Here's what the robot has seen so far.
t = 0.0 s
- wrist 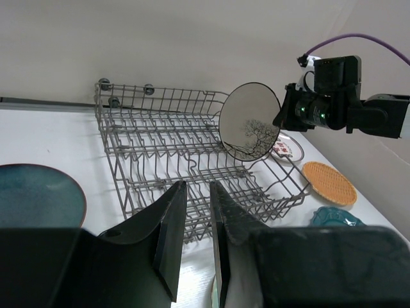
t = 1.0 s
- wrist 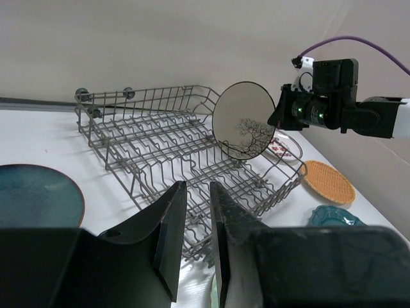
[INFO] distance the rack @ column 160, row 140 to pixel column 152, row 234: 620 mm
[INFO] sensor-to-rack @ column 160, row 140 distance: 678 mm
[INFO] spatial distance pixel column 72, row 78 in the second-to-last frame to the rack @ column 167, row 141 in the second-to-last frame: 291 mm
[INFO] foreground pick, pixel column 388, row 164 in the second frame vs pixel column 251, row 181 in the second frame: pixel column 251, row 181 in the second frame
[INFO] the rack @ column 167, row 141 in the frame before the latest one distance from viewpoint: 686 mm
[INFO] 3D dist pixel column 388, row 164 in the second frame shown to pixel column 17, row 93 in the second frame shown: 1068 mm
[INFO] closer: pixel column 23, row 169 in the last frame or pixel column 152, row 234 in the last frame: pixel column 152, row 234 in the last frame
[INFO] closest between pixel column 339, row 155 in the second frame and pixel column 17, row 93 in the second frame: pixel column 17, row 93 in the second frame
